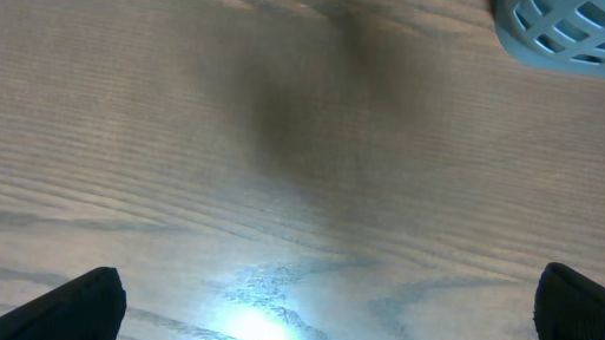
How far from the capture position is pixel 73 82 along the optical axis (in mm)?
303

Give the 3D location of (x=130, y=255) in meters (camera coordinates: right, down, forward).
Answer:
(-0.129, 0.064, 0.288)

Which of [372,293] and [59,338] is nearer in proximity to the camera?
[59,338]

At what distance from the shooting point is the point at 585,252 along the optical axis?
0.946 ft

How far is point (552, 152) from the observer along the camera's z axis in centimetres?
29.7

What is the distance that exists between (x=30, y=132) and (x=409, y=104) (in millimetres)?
300

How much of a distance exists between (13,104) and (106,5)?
0.11 metres

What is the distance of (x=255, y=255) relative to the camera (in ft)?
0.95

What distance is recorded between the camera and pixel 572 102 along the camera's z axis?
30.1 cm

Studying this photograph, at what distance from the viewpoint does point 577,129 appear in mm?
299

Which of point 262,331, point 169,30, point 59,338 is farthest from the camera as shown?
point 169,30

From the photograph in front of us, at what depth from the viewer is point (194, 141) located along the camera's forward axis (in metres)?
0.30

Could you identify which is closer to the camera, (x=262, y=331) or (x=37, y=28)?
(x=262, y=331)

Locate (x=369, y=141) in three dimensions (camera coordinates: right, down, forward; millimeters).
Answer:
(52, -23, 298)

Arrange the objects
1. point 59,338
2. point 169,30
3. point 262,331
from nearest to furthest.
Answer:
point 59,338
point 262,331
point 169,30

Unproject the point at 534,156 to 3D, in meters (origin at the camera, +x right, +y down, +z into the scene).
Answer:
(0.181, -0.011, 0.296)

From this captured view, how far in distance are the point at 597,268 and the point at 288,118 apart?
25.9 centimetres

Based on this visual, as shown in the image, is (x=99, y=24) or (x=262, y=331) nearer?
(x=262, y=331)

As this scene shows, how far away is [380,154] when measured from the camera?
0.30 metres

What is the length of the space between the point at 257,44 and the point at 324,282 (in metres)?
0.19

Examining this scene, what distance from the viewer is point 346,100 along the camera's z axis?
0.30m

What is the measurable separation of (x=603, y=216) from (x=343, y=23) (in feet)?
0.82

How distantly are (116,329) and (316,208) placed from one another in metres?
0.20
